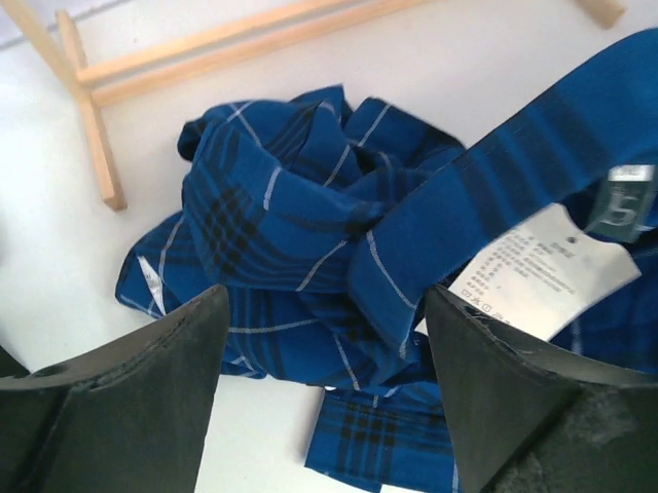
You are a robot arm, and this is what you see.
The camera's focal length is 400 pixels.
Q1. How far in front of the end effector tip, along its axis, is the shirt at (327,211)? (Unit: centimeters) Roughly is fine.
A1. 6 centimetres.

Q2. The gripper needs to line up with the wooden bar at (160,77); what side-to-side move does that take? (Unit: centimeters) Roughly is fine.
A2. 18 centimetres to the left.

